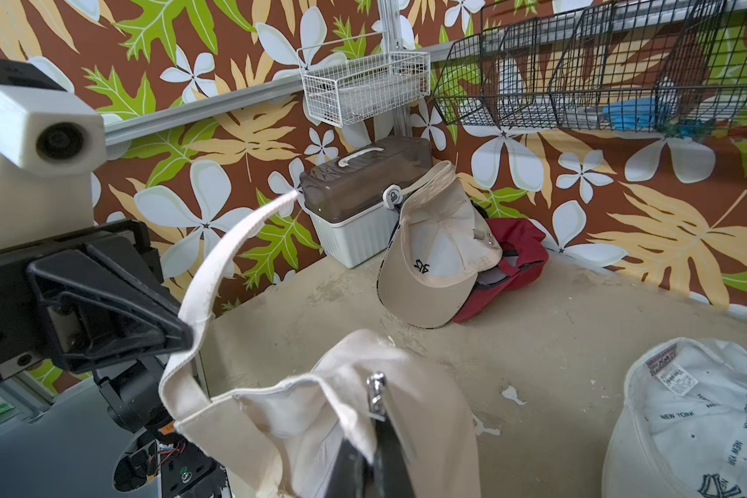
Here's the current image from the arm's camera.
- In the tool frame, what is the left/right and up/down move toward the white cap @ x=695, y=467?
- To line the gripper up with the white cap @ x=695, y=467 in its own frame, it should move 13.8 inches right and 9.2 inches down.
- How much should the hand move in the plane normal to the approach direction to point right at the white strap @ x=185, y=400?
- The sideways and vertical offset from the gripper's axis to the white strap @ x=185, y=400 is 3.9 inches left and 1.8 inches down.
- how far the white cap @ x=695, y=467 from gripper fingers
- About 17.3 inches straight-line.
